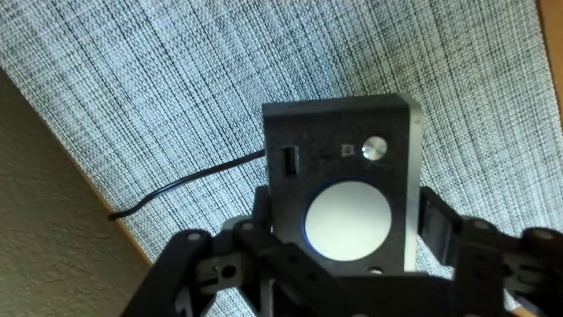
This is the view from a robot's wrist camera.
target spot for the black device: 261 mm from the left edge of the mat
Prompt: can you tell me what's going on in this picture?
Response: a dark gripper is over a black boxy device with buttons on its face and a thin black cable, resting on a grey woven mat.

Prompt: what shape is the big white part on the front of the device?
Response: round

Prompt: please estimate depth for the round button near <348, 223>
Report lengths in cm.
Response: approximately 14.3 cm

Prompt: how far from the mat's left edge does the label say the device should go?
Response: 261 mm

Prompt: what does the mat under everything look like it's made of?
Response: woven fabric

